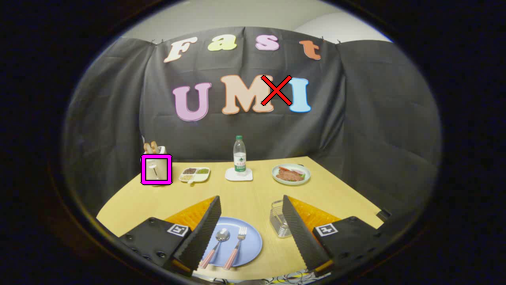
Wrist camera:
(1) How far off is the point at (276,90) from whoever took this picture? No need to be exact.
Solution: around 81 centimetres
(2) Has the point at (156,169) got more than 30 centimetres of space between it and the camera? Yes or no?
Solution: yes
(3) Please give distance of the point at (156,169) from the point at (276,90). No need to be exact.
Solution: around 90 centimetres
